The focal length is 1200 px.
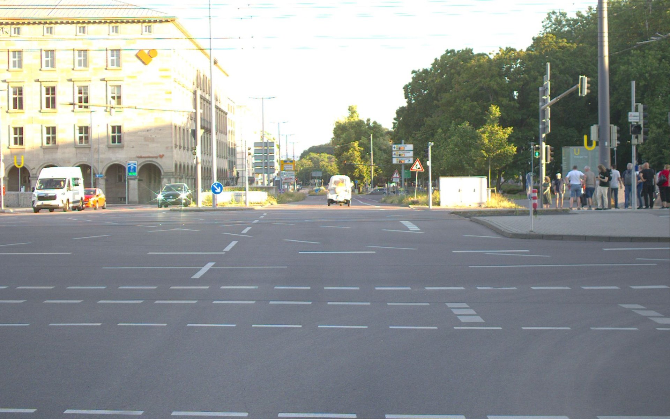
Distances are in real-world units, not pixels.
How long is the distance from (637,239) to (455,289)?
933 cm

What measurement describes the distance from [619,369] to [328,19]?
29.7 metres

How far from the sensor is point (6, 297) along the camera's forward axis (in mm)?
15307

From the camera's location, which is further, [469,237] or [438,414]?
[469,237]

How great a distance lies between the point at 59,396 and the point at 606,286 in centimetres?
997

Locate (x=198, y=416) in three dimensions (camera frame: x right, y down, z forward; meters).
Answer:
(-0.89, 1.38, 7.89)

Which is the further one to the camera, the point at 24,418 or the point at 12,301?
the point at 12,301

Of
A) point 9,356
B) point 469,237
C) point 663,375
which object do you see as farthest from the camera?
point 469,237

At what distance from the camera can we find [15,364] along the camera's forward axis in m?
9.94

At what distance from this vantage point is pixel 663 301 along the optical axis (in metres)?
15.2

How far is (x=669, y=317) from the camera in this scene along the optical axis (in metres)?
13.6

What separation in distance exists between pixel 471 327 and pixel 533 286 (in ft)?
14.5

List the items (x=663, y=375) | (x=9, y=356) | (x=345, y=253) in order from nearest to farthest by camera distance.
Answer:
(x=663, y=375) → (x=9, y=356) → (x=345, y=253)

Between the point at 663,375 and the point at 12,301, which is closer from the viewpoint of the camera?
the point at 663,375

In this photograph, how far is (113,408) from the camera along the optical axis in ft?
26.7

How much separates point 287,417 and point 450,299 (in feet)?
24.6

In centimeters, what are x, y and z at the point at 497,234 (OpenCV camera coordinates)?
(386, 67, 2799)

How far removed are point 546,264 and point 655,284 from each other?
11.2ft

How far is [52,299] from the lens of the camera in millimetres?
15101

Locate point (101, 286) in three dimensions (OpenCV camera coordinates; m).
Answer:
(-3.21, 1.12, 16.58)

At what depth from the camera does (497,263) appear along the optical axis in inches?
803

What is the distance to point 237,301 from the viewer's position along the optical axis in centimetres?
1497

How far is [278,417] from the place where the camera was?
796 centimetres
